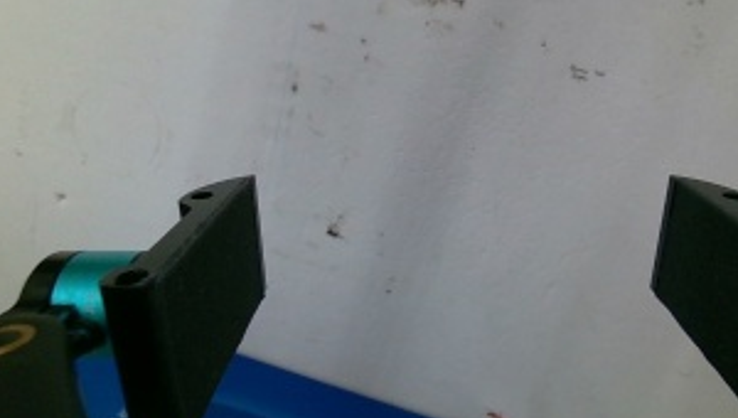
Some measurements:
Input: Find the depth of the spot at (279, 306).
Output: 0.30m.
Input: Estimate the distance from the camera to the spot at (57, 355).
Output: 0.06m.
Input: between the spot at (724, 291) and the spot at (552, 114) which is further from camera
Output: The spot at (552, 114).
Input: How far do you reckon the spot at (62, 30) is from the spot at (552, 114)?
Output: 0.25m.
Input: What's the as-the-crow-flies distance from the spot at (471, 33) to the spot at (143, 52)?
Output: 0.17m.
